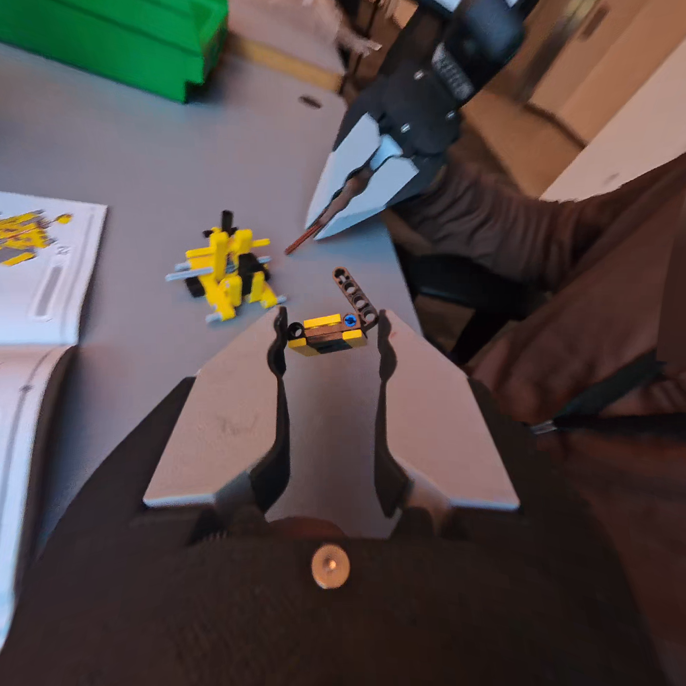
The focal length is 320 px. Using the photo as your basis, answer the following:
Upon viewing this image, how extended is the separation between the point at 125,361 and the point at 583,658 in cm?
19.8

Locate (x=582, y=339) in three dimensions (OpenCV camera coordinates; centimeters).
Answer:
(19.0, -0.3, 26.4)

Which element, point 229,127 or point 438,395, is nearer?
point 438,395

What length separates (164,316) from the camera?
0.195m

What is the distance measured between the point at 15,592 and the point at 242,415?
11.2 centimetres

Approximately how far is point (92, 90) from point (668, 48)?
5.404 metres

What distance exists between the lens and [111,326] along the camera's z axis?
17.9 cm

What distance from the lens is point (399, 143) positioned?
27.6 centimetres

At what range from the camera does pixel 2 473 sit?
0.112m

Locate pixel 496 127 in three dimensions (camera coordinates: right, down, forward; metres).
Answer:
(1.800, -2.540, 3.843)

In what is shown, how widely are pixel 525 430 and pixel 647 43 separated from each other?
18.879ft

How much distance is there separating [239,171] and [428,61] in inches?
7.30

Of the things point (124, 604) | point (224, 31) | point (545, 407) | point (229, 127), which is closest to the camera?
point (124, 604)

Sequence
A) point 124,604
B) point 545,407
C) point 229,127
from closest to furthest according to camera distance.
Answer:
point 124,604 → point 545,407 → point 229,127

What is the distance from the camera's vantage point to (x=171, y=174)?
273mm

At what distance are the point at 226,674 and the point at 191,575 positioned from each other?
0.013 metres

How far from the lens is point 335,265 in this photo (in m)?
0.283

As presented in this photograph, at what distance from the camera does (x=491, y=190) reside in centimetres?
36.1

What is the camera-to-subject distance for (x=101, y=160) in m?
0.252

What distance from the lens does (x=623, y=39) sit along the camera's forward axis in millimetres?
3832

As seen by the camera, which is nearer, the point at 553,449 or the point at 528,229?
the point at 553,449

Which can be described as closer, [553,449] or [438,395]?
[438,395]

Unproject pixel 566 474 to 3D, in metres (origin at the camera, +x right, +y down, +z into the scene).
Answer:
(0.157, 0.092, 0.234)
